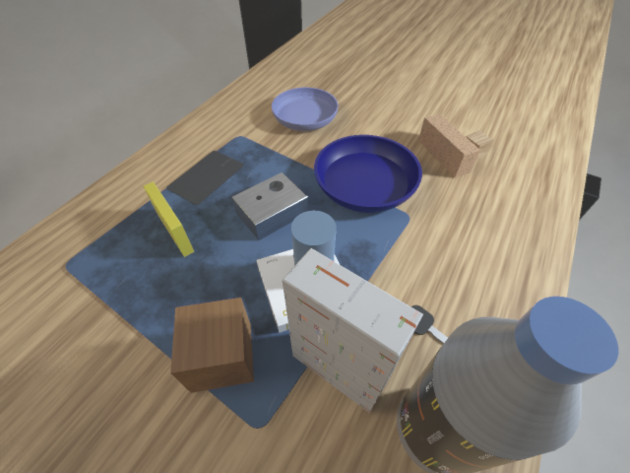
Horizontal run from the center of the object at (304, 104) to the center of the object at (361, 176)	161mm
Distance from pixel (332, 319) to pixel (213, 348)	108mm
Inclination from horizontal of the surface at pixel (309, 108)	0 degrees
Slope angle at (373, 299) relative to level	0 degrees
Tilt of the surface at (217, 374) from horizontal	90 degrees
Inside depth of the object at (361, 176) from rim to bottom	19mm
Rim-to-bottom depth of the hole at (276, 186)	9mm
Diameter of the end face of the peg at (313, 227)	37mm
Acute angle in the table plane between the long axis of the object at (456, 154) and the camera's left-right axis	67 degrees
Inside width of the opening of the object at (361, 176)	119mm
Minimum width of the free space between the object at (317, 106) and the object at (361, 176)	51mm
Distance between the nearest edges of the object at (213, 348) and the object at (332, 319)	35mm
